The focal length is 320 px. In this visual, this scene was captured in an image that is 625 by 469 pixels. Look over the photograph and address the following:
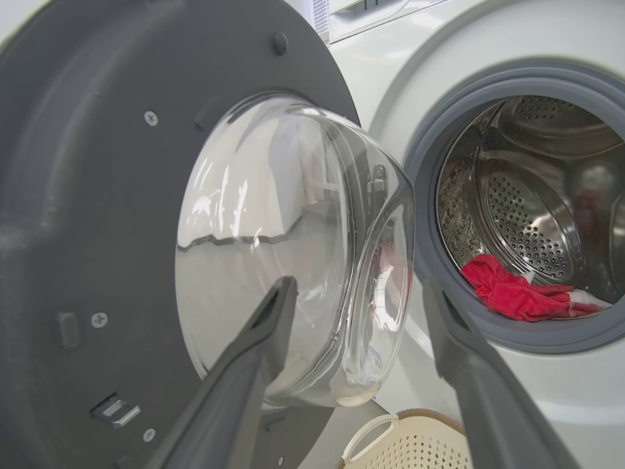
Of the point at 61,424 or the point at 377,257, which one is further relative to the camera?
the point at 377,257

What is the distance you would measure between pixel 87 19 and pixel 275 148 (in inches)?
4.62

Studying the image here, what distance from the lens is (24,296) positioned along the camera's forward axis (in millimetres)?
137

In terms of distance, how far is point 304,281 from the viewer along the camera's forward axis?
235mm

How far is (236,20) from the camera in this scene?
23.9 centimetres

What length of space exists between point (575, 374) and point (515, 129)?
1.715 ft

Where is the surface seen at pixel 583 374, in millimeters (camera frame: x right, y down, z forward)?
(306, 158, 313)

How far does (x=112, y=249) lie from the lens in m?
0.168

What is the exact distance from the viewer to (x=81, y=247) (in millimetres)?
156

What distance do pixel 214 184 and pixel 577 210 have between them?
27.03 inches

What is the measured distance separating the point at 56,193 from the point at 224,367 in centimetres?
12.7

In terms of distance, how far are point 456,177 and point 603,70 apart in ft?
1.502

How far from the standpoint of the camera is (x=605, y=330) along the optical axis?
285 mm

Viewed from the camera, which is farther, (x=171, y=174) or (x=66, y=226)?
(x=171, y=174)

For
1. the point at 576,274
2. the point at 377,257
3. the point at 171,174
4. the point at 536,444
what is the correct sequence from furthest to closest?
1. the point at 576,274
2. the point at 377,257
3. the point at 171,174
4. the point at 536,444

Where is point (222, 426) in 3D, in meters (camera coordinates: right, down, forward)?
(-0.018, 0.038, 0.062)

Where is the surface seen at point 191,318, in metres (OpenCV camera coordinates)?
(-0.076, 0.053, 0.207)

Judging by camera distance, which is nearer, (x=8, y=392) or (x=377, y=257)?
(x=8, y=392)

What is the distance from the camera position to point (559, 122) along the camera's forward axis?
57.6 cm

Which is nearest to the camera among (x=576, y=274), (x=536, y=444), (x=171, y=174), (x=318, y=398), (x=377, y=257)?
(x=536, y=444)

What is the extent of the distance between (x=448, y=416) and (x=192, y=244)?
49.4cm

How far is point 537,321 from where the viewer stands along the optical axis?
0.404 metres

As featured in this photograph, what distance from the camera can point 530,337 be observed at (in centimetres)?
35.7
